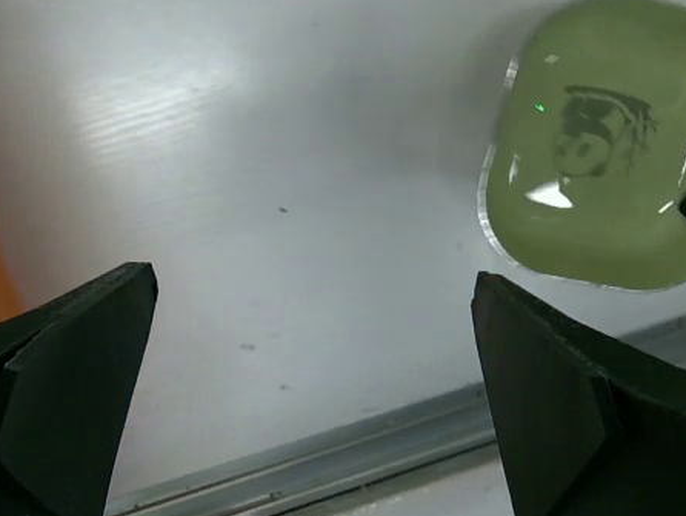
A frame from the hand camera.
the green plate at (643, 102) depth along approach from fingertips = 17 centimetres
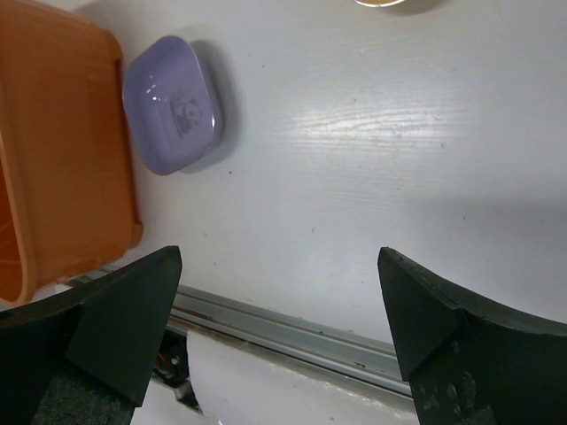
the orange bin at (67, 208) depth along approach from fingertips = 19 centimetres
